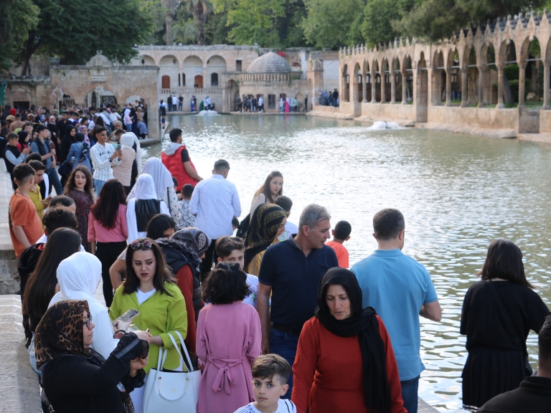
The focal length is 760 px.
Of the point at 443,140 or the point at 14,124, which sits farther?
the point at 443,140

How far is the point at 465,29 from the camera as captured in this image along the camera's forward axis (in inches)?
1456

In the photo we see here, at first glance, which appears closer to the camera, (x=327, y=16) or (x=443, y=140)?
(x=443, y=140)

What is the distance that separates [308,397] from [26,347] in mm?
2578

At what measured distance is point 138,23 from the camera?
38728 millimetres

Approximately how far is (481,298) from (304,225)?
113 centimetres

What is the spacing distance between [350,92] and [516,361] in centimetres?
5043

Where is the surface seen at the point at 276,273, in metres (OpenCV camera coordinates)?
(0.01, 0.42, 4.71)

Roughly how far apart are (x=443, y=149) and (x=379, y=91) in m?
34.8

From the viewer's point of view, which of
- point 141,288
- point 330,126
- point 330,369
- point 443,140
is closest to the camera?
point 330,369

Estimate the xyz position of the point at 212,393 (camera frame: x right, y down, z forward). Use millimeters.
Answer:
(-369, 1090, 4390)

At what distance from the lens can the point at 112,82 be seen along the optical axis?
3022cm

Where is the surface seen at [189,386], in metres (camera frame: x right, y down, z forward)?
(-0.51, 1.06, 4.46)

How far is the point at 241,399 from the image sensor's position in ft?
14.3

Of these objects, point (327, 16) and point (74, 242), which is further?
point (327, 16)

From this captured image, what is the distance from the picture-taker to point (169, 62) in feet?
242

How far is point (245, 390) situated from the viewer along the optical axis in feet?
14.4

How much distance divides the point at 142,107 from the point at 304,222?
25.9 metres

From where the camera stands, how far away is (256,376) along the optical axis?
3734mm

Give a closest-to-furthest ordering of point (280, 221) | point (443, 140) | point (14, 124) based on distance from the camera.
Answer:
1. point (280, 221)
2. point (14, 124)
3. point (443, 140)

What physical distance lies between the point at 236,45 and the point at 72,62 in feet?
118

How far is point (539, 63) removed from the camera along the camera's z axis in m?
46.6

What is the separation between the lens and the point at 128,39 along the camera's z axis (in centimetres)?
3867
